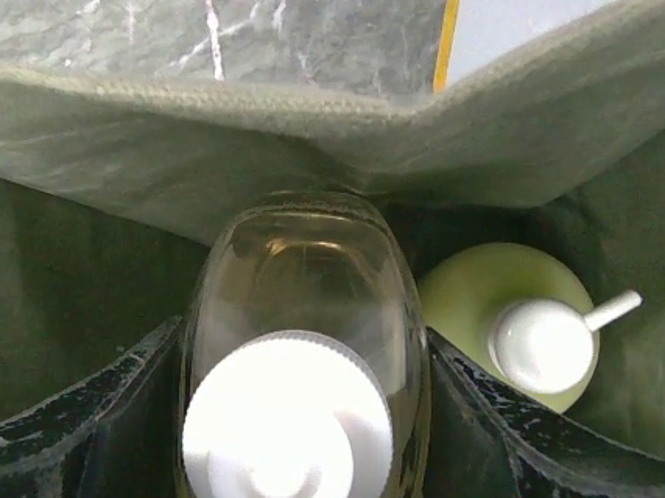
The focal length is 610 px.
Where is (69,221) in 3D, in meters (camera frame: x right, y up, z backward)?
(-0.078, 0.008, -0.178)

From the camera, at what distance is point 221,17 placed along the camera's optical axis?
1.253 ft

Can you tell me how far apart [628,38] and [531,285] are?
160 mm

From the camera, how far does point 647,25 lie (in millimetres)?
86

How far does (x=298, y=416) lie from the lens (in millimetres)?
89

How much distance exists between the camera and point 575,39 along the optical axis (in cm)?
8.5

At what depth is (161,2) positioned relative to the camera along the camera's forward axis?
1.262 feet

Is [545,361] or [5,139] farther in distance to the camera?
[545,361]

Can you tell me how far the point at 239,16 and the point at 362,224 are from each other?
0.297m

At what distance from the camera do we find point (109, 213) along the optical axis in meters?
0.199

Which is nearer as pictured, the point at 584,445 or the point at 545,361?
the point at 584,445

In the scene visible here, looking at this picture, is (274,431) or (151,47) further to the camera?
(151,47)

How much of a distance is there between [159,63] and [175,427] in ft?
1.017

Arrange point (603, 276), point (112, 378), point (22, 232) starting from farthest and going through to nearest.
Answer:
point (603, 276)
point (22, 232)
point (112, 378)

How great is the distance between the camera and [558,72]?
0.313 feet

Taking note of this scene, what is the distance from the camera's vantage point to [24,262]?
0.512 feet

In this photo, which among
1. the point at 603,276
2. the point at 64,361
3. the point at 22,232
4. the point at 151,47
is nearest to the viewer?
the point at 22,232

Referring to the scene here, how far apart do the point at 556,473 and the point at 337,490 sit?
3.2cm

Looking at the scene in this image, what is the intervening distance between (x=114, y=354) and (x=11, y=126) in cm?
12.2

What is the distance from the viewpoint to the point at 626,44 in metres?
0.091

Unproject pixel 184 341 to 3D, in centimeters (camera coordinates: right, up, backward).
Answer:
(-3.1, -2.0, -12.7)

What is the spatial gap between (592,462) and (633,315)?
0.188 meters

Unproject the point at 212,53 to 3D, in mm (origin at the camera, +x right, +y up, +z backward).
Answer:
(-75, 122, -380)
